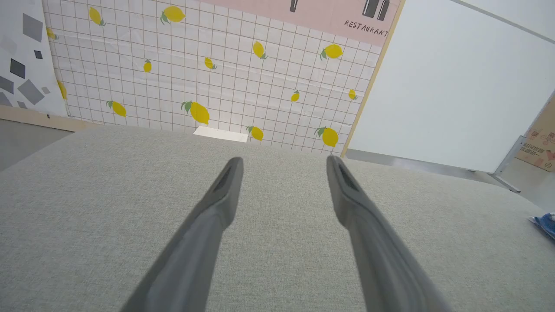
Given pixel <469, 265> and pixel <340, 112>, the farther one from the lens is pixel <340, 112>.
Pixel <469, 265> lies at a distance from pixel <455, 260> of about two centimetres.
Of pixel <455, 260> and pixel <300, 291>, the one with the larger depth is pixel <455, 260>.
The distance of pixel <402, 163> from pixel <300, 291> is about one hundred twenty-six centimetres.
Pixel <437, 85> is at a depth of one hundred centimetres.
